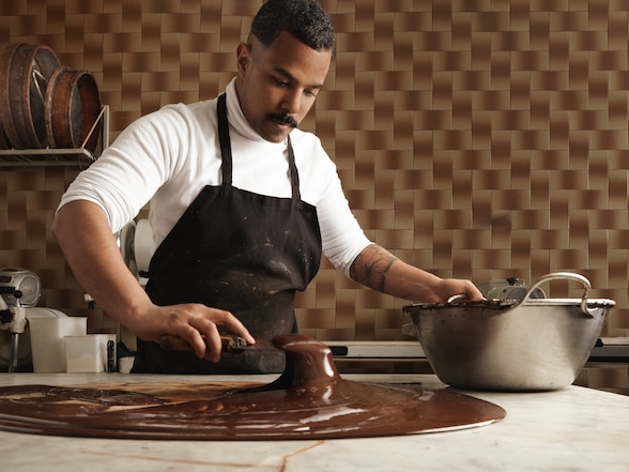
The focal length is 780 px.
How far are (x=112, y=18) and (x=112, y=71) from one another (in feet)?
0.81

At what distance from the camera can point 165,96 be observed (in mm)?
3507

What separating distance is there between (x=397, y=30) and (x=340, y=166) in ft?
2.19

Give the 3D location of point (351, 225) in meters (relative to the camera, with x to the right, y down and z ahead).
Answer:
(0.10, -0.03, 2.17)

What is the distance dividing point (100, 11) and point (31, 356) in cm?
160

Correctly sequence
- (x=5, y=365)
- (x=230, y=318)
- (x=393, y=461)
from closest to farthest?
(x=393, y=461) < (x=230, y=318) < (x=5, y=365)

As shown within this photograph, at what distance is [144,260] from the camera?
3058 mm

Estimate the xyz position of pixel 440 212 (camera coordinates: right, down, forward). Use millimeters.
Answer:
(556, -104, 3459)

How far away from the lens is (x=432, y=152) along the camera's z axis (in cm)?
347

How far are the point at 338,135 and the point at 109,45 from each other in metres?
1.12

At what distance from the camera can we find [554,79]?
3.49m

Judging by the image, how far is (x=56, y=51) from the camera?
355 cm

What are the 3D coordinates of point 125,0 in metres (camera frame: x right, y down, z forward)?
(-0.86, -1.08, 3.57)

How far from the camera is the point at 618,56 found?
3.50m

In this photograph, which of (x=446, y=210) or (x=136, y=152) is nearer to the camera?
(x=136, y=152)

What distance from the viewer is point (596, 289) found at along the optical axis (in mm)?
3440

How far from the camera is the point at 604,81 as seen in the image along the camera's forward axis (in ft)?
11.4

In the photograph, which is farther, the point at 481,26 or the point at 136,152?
the point at 481,26

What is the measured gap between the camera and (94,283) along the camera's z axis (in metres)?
1.39

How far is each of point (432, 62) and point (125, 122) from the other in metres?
1.40

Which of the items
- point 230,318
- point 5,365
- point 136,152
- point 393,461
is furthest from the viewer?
point 5,365

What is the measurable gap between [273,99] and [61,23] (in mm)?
2085
